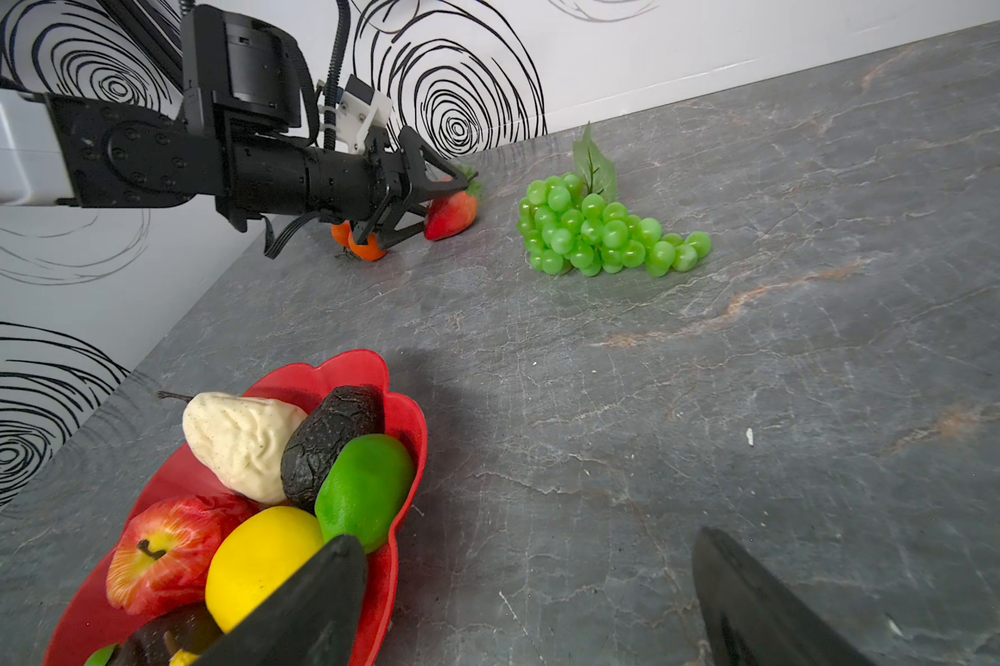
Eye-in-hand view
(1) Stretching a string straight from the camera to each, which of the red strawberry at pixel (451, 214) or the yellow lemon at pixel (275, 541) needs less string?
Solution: the yellow lemon
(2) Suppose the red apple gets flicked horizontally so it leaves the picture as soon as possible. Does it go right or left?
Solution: left
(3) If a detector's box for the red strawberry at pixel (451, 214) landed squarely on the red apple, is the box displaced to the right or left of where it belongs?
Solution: left
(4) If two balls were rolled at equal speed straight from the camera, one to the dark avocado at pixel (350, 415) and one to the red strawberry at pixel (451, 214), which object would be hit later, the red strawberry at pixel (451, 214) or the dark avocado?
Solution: the red strawberry
